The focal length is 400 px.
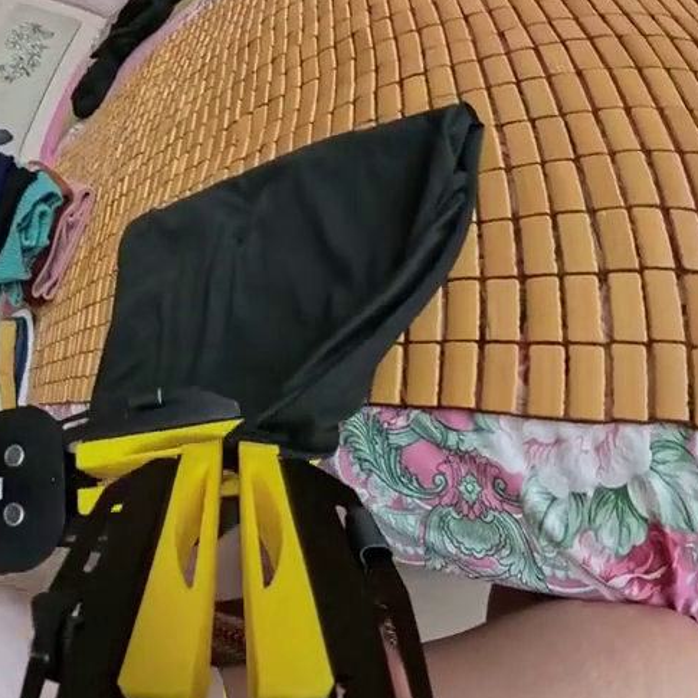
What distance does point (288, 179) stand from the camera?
0.38m

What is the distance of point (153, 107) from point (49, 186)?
263 millimetres

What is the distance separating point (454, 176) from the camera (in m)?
0.29

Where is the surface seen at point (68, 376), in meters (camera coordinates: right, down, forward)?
(-0.488, 0.029, 0.597)

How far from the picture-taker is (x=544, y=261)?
262 millimetres

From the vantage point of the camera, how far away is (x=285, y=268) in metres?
0.36

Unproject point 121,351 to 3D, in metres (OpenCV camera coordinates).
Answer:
(-0.301, -0.007, 0.488)

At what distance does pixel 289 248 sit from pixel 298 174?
7.5cm

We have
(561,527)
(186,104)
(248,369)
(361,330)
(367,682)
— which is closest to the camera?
(367,682)

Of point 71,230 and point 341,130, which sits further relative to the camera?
point 71,230

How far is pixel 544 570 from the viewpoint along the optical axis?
0.769 feet

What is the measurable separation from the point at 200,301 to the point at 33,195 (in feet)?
1.85

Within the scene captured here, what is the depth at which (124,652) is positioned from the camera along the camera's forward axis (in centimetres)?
4.5

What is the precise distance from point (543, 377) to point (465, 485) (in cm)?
8.4

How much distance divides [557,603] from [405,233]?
281mm

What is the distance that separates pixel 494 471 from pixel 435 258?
0.469 feet

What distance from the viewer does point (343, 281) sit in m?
0.32

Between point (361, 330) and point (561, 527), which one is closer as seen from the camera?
point (561, 527)

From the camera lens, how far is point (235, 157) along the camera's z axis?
484 mm

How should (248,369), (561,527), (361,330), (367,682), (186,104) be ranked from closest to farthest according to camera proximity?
1. (367,682)
2. (561,527)
3. (361,330)
4. (248,369)
5. (186,104)

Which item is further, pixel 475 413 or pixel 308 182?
pixel 308 182

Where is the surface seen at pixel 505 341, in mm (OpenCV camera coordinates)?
(103, -8, 264)

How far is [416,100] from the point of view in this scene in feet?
1.15
